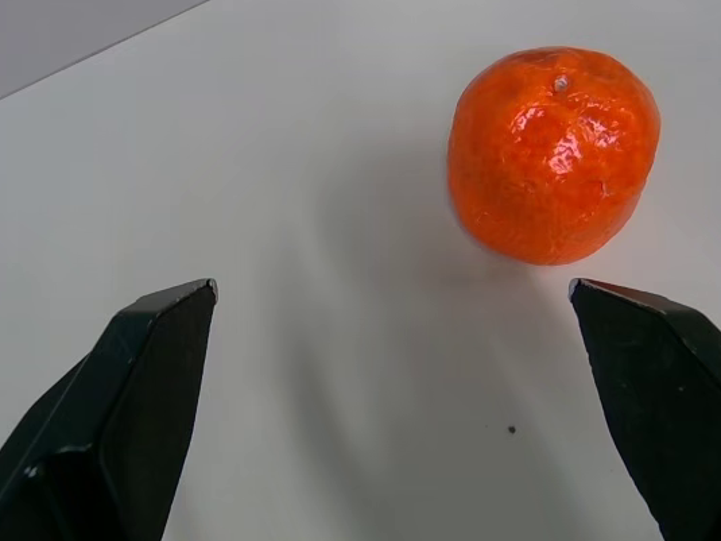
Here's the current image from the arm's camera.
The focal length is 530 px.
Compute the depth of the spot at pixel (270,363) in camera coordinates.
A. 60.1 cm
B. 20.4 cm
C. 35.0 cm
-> B. 20.4 cm
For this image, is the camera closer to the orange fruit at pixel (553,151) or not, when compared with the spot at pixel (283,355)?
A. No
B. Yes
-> B. Yes
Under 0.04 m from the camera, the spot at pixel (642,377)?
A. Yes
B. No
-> B. No
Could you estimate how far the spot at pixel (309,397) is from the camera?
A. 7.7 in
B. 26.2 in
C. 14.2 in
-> A. 7.7 in
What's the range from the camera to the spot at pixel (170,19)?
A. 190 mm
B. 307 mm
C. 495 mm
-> B. 307 mm
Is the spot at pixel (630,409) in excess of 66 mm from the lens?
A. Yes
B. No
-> A. Yes
